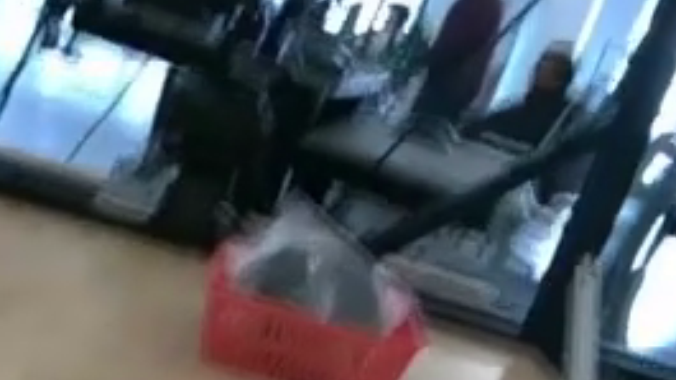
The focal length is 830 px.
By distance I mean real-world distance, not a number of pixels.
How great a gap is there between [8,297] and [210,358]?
0.138m

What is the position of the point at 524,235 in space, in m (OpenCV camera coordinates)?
(0.181, 0.045, 0.795)

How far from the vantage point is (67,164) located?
831 millimetres

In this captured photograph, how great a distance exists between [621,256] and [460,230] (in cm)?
17.6

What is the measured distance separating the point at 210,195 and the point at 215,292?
9.57 inches

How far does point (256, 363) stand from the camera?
0.552 m

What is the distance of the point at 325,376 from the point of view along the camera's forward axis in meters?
0.554

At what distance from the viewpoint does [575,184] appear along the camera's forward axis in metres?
0.782

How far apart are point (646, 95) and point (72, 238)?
1.683ft

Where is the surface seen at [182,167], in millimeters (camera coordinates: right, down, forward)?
(-142, -19, 776)

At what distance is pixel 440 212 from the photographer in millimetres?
767

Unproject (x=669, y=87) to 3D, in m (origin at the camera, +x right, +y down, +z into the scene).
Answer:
(0.296, -0.090, 0.741)

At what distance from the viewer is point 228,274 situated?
1.901 ft

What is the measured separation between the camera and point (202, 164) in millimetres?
772

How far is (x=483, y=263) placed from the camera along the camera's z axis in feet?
2.663

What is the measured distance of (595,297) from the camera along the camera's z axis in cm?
76.8
